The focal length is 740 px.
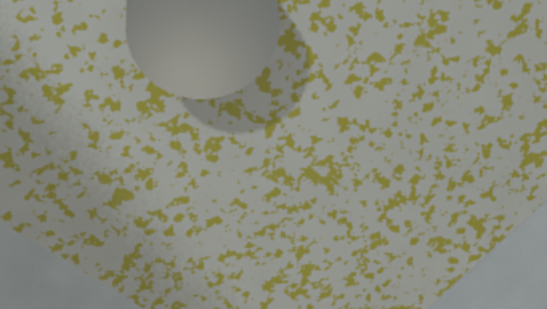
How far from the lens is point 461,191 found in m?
0.337

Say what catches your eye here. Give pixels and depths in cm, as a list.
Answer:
- cylinder [199, 15]: 24.0 cm

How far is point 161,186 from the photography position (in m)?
0.310

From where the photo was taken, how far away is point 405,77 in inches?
12.04

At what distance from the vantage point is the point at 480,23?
30.0cm

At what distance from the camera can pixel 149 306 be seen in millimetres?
338

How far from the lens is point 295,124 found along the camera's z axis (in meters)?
0.307

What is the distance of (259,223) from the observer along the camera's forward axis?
32.7 centimetres

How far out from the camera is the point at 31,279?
1.056 ft
